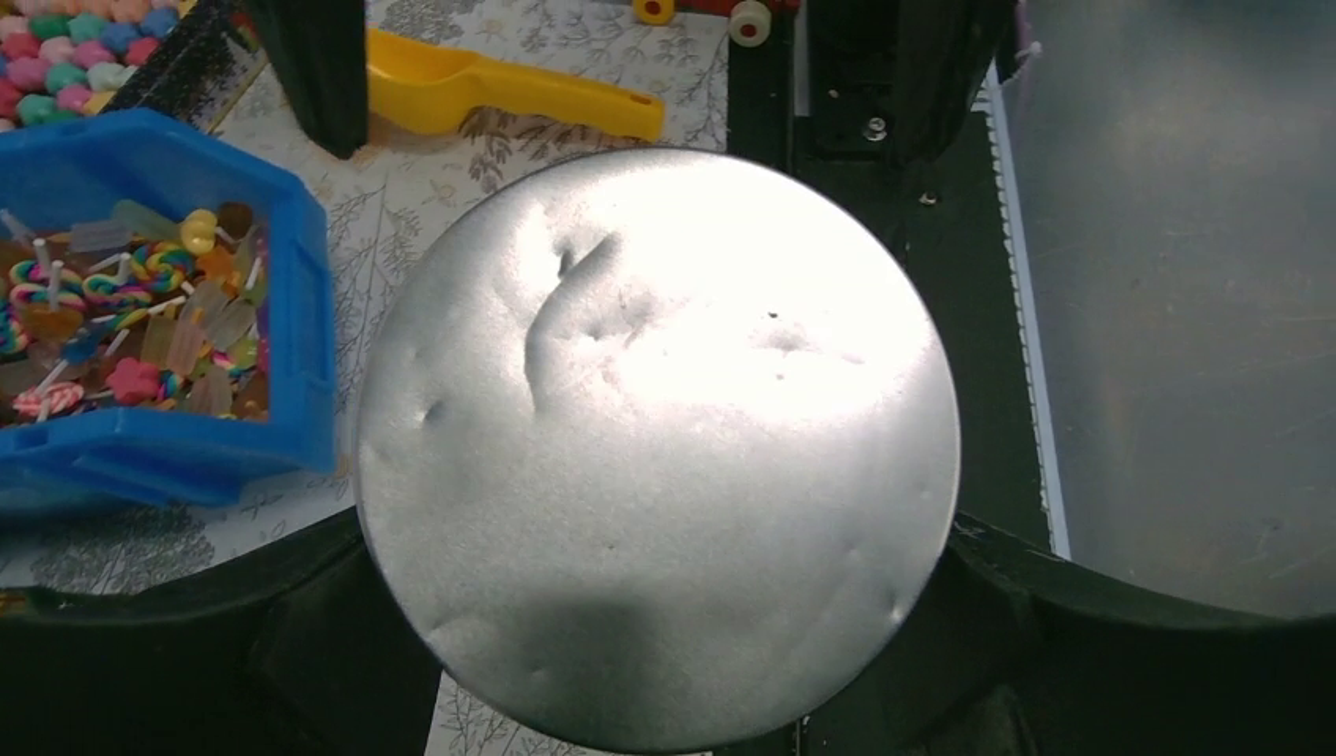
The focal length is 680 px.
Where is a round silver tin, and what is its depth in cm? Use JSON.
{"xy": [660, 429], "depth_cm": 9.0}
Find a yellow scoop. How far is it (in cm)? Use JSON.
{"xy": [429, 82], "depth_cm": 38.4}
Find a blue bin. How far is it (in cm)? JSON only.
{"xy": [104, 457], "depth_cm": 25.3}
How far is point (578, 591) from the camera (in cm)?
8.6
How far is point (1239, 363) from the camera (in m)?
0.35
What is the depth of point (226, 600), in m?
0.07
